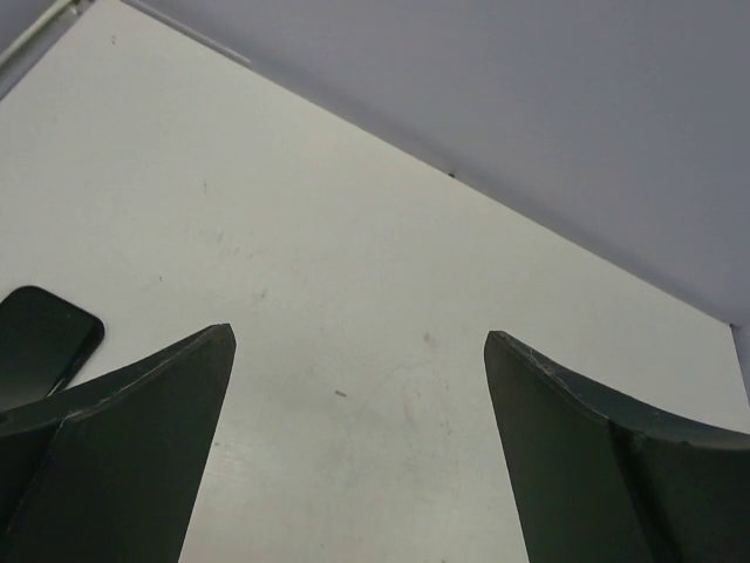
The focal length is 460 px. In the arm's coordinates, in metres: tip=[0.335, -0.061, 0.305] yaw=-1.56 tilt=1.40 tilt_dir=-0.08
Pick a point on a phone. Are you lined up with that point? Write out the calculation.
Phone: pixel (50, 337)
Going straight down, the gripper lands at: (212, 454)
Gap right in the image ≈ -0.138 m
Gap up in the image ≈ 0.074 m
Image right, in the arm's axes = (cos(yaw), sin(yaw)) = (cos(-1.56), sin(-1.56)) = (0.011, -1.000)
Image up, in the arm's axes = (-sin(yaw), cos(yaw)) = (1.000, 0.011)
Move = gap right × image right + gap up × image up = -0.138 × (0.011, -1.000) + 0.074 × (1.000, 0.011) = (0.072, 0.139) m
Target = tip + move = (0.335, -0.061) + (0.072, 0.139) = (0.407, 0.078) m
Length of the move = √(0.072² + 0.139²) = 0.157 m
Lined up (within 0.02 m)? 0.157 ≥ 0.02, so no
